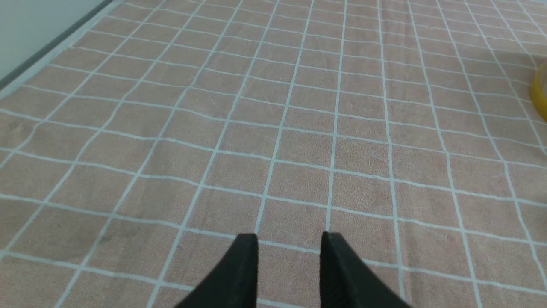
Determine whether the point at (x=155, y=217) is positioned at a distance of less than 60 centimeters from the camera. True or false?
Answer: True
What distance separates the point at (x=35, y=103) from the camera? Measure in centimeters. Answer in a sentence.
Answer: The point at (x=35, y=103) appears at a camera distance of 33.4 centimeters.
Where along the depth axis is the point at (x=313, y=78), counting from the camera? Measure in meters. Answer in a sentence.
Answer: The point at (x=313, y=78) is at a depth of 0.406 meters.
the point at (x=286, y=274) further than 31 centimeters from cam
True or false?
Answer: False
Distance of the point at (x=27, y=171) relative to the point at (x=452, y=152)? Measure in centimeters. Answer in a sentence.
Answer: The actual distance between the point at (x=452, y=152) and the point at (x=27, y=171) is close to 33.8 centimeters.
